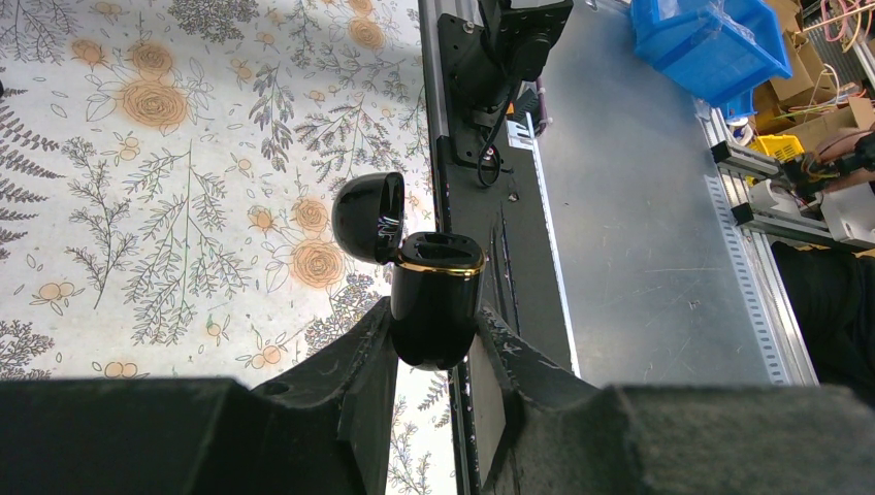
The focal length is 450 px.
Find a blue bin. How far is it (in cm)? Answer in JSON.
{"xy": [713, 42], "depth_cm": 65.5}
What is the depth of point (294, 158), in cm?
37.3
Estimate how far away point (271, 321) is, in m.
0.319
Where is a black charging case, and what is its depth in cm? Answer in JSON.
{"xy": [435, 299], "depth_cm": 10.1}
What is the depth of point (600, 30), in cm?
68.2
